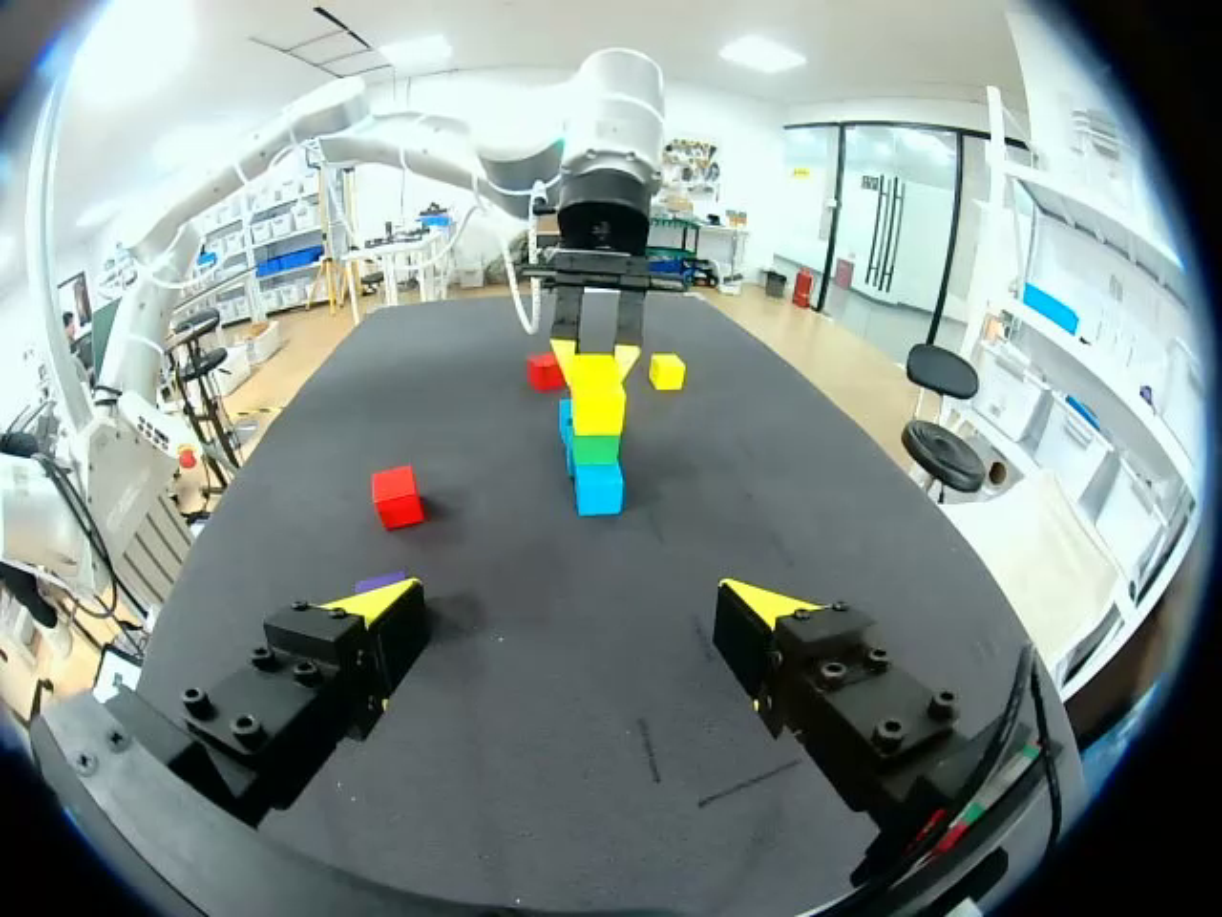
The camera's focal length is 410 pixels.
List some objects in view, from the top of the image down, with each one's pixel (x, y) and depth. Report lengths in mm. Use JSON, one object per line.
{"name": "white storage bin", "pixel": [262, 346], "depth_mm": 2392}
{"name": "red cube", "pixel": [545, 373], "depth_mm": 419}
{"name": "green cube", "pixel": [587, 449], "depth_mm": 265}
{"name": "blue cube", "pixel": [600, 490], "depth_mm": 272}
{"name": "red cube", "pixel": [396, 495], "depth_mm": 246}

